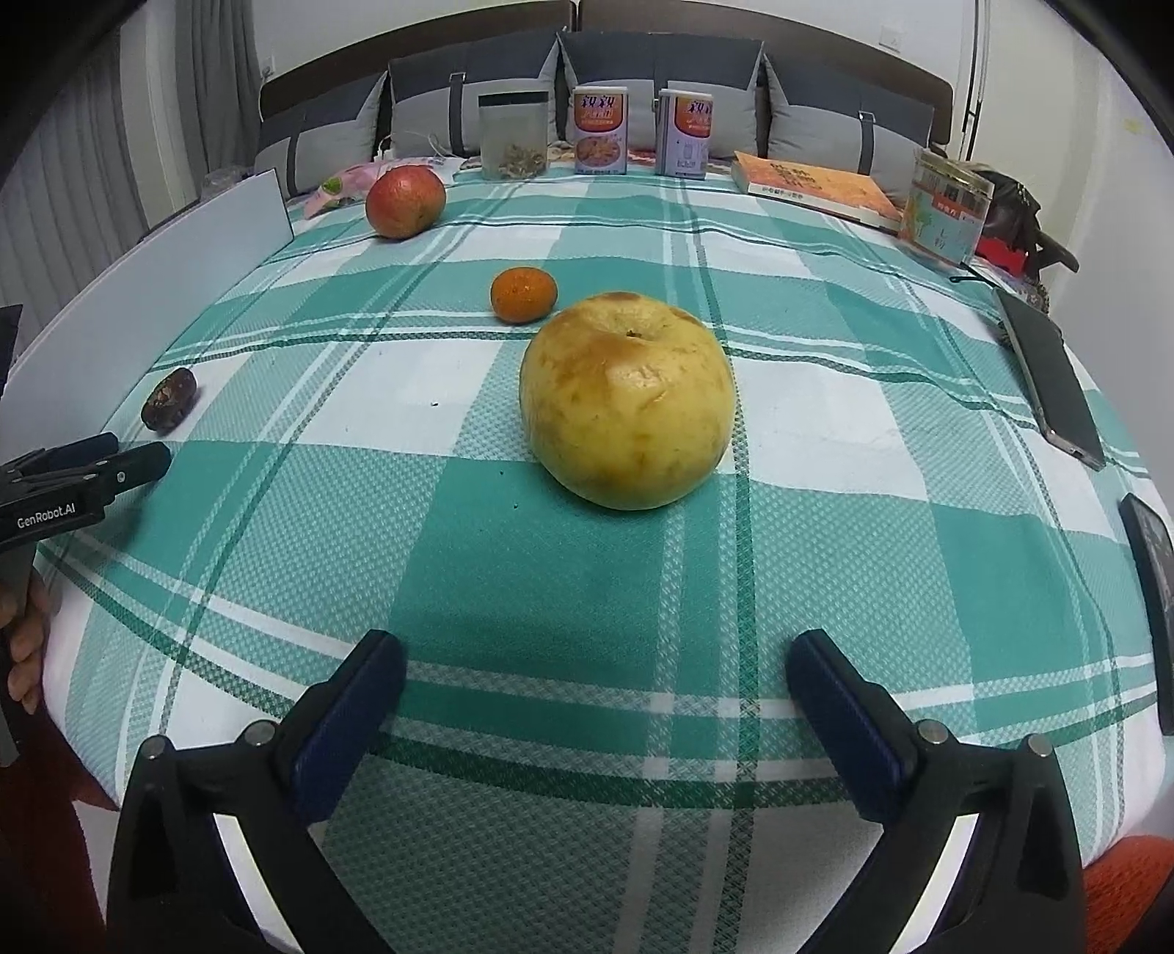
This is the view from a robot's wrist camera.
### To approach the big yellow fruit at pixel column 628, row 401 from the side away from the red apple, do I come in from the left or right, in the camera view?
Right

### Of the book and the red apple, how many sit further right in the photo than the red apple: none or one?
One

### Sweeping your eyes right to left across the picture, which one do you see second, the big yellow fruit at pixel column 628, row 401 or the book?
The big yellow fruit

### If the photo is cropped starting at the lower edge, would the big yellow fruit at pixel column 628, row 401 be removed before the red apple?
Yes

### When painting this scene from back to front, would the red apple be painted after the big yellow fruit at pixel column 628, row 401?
No

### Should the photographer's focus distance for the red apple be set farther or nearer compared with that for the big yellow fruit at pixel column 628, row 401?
Farther

